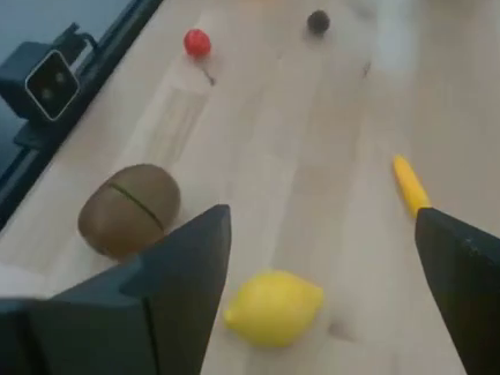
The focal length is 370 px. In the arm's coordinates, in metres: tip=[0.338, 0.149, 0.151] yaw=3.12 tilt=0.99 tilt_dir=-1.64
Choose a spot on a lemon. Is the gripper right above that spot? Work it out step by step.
Lemon: pixel (274, 306)
Where the gripper would land: (295, 327)
Error right in the picture ≈ -0.012 m
Error up in the picture ≈ 0.010 m
Picture right, in the arm's axes = (cos(yaw), sin(yaw)) = (cos(3.12), sin(3.12)) = (-1.000, 0.022)
Picture up, in the arm's axes = (-sin(yaw), cos(yaw)) = (-0.022, -1.000)
Move = error right * picture right + error up * picture up = -0.012 * (-1.000, 0.022) + 0.010 * (-0.022, -1.000) = (0.012, -0.010) m
New position = tip + move = (0.338, 0.149) + (0.012, -0.010) = (0.350, 0.139) m
Distance to move = sqrt(0.012^2 + (-0.010)^2) = 0.016 m
Lined up (within 0.02 m)? 0.016 < 0.02, so yes
